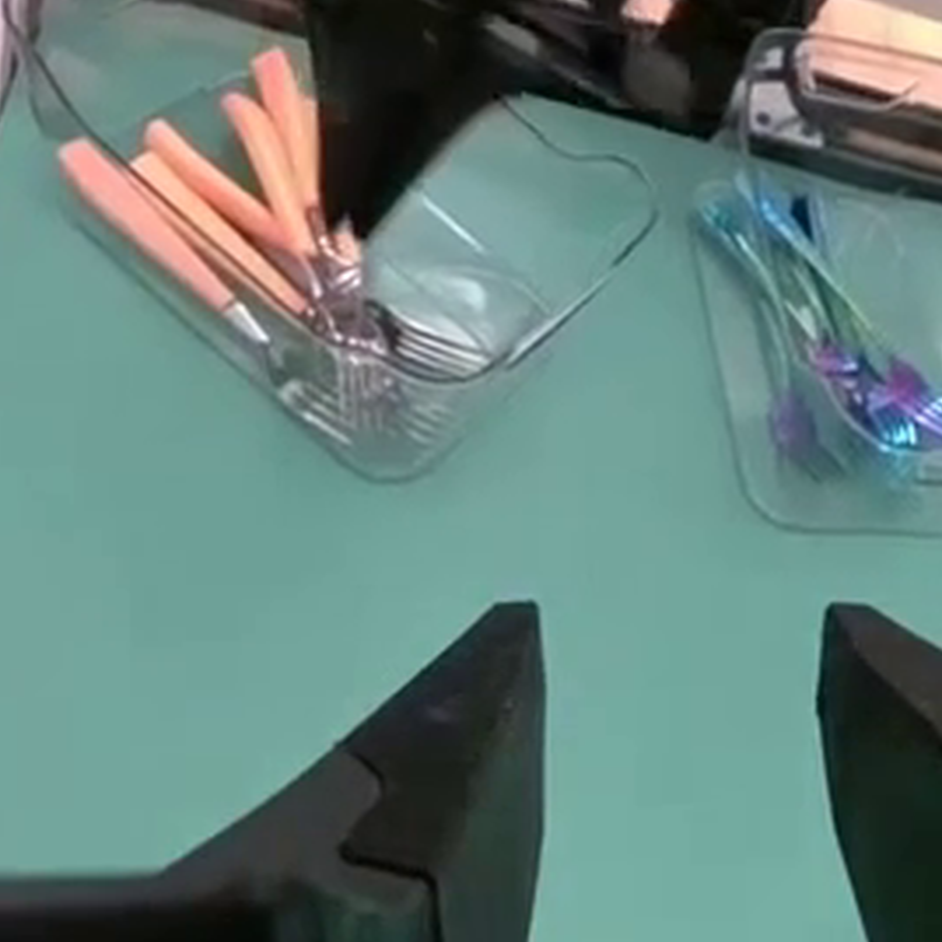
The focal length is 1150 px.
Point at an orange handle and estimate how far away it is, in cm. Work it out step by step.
Pixel: (124, 204)
Edges: (63, 146), (227, 309)
Span in the image = √((227 - 63)² + (309 - 146)²) = 231 px
Actual span ≈ 11.5 cm
Distance = focal length · actual span / span in the image = 1150 · 11.5 / 231 = 57.3 cm
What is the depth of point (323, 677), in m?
0.475
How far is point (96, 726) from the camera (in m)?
0.439
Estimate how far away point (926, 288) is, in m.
0.702
